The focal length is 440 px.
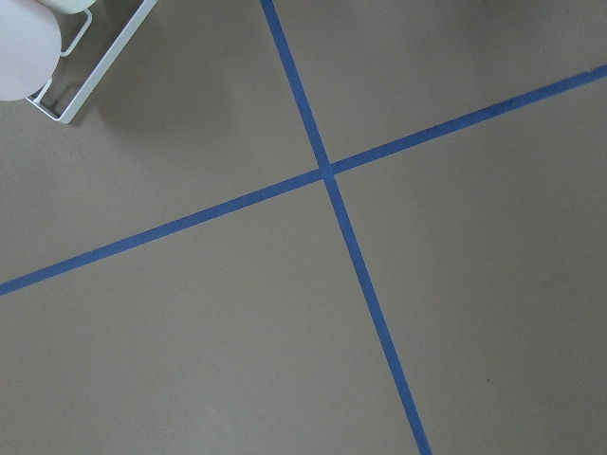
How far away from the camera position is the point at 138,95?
15.21 inches

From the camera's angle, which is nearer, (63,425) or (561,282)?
(561,282)

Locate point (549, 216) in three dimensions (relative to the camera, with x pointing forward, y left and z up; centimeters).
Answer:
(37.1, -20.7, 1.1)

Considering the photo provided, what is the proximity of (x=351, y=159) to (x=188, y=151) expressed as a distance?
142mm

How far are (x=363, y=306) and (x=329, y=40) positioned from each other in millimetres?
230

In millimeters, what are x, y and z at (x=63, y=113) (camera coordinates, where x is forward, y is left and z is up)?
(378, 207, 100)

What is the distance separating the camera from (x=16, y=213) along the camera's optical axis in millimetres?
398

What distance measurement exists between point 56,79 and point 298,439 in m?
0.384

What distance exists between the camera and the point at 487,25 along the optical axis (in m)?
0.366

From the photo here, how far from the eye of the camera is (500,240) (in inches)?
14.73

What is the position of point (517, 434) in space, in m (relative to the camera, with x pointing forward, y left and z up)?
(0.381, -0.185, -0.177)

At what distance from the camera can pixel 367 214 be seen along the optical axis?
380 millimetres

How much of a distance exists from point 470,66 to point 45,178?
0.383m

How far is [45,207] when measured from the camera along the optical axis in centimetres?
39.7

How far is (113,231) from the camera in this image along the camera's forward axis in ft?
1.293

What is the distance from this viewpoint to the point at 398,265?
1.248ft

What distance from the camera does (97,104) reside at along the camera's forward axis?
38.9cm

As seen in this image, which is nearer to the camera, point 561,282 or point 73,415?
point 561,282

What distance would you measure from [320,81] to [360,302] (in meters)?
0.194

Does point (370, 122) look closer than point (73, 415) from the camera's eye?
Yes

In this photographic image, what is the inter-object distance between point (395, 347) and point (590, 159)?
227 mm
